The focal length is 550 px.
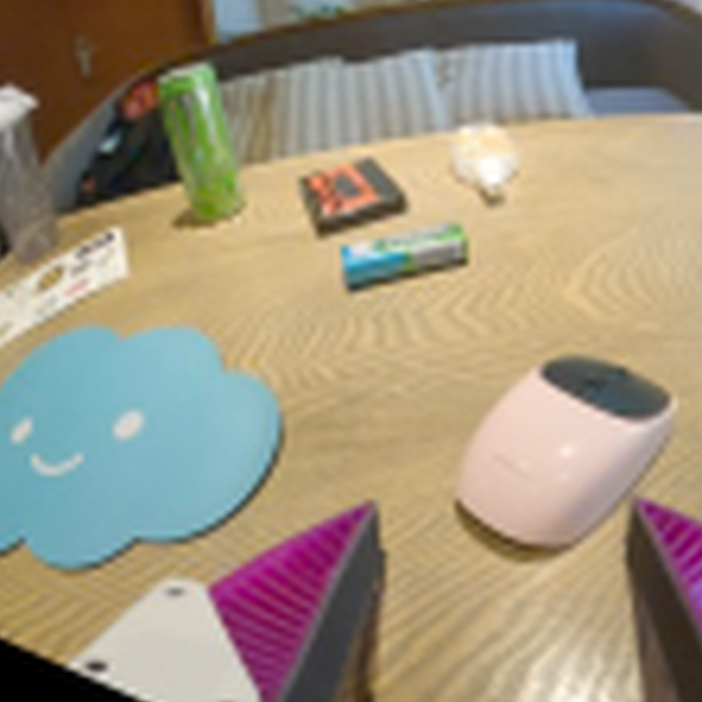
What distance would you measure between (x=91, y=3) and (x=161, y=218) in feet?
9.564

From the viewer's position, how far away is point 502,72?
45.02 inches

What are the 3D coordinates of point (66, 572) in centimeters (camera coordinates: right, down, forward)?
(-15.1, 11.2, 23.3)

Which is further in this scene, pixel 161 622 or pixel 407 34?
pixel 407 34

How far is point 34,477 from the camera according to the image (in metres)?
0.290

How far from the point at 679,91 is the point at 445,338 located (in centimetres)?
120.8

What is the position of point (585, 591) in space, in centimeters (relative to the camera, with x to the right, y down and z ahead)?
(7.8, 8.9, 17.2)

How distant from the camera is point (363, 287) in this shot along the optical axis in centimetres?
36.6

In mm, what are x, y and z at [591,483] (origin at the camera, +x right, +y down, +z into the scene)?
(85, 50, 184)

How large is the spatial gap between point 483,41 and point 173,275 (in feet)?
3.896

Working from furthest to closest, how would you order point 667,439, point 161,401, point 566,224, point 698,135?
point 698,135, point 566,224, point 161,401, point 667,439

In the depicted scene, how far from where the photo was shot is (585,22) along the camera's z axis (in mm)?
1156

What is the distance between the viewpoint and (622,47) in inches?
45.31

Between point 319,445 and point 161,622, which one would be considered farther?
point 319,445

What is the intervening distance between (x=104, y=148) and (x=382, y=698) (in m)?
1.577

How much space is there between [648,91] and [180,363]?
130.7 centimetres

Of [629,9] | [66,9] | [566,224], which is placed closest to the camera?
[566,224]

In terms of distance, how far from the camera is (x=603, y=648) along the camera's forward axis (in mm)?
153

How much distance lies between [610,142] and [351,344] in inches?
14.30

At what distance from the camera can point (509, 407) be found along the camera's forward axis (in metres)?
0.212

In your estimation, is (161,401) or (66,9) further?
(66,9)

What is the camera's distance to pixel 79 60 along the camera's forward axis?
2.616 metres

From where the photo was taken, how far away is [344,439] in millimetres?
265
